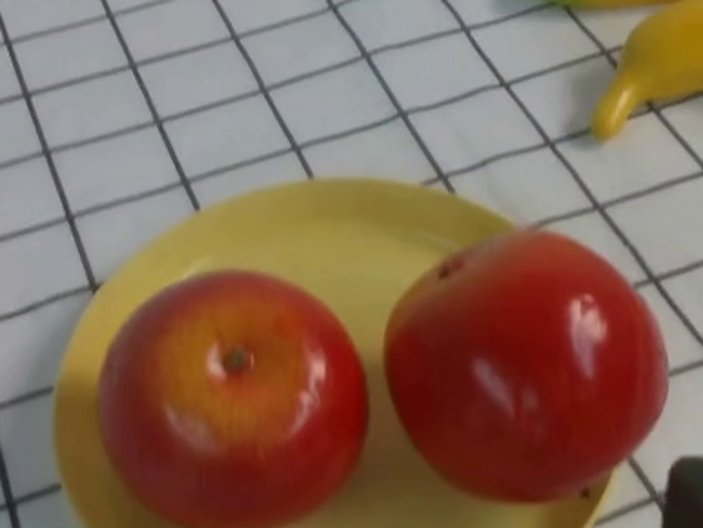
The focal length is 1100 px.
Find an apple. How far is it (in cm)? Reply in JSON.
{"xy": [232, 388], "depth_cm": 29.6}
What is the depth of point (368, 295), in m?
0.407
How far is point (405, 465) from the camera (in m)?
0.363
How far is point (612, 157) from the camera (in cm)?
44.8
